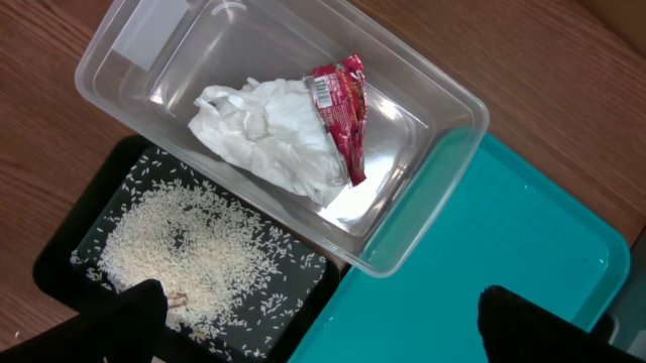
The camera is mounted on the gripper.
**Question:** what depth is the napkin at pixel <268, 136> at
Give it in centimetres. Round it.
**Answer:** 34

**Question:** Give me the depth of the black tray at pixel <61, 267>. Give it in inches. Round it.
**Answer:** 14

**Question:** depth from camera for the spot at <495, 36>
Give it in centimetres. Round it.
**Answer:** 40

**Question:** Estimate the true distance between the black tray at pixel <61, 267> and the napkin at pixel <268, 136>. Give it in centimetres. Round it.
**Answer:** 27

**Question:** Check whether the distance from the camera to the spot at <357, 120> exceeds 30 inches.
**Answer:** no

